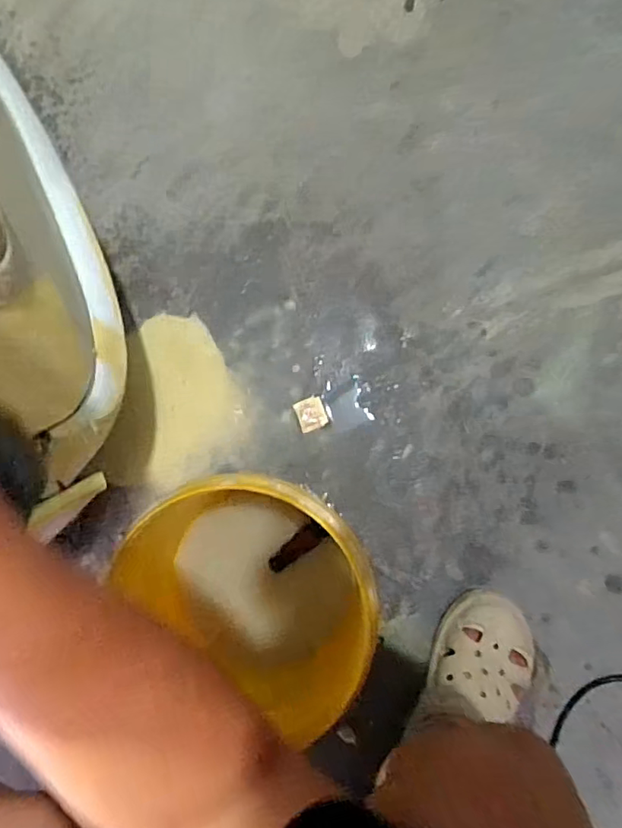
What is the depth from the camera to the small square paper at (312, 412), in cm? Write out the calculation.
Edge pixels: (306, 398), (318, 430)
True span parallel to the image plane: about 4.8 cm
Span in the image = sqrt((318 - 306)^2 + (430 - 398)^2) = 34 px
Focal length: about 560 px
Distance from the camera = focal length * true span / span in the image = 560 * 4.8 / 34 = 79.1 cm
